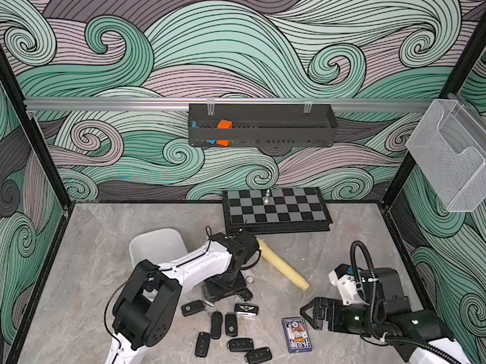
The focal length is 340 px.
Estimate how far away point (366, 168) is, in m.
1.180
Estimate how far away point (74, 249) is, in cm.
110.0
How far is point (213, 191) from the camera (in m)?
1.235
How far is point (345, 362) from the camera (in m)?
0.868
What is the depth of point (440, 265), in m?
1.003
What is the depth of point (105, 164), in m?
1.156
